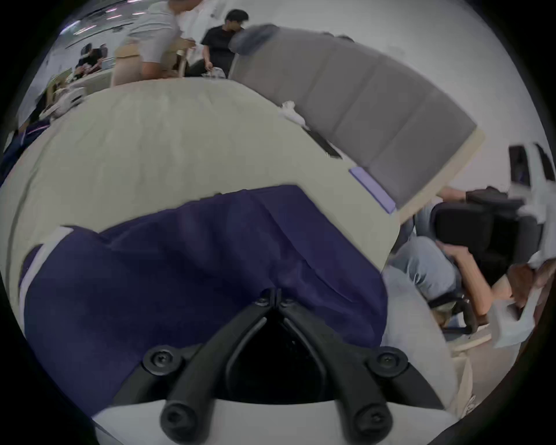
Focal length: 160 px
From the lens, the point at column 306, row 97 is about 18.9 in away.
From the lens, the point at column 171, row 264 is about 5.0 in away.
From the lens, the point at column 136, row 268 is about 4.4 in away.
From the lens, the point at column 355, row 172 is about 16.3 in away.
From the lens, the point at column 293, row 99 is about 20.4 in away.
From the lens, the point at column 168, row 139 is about 9.1 in away.
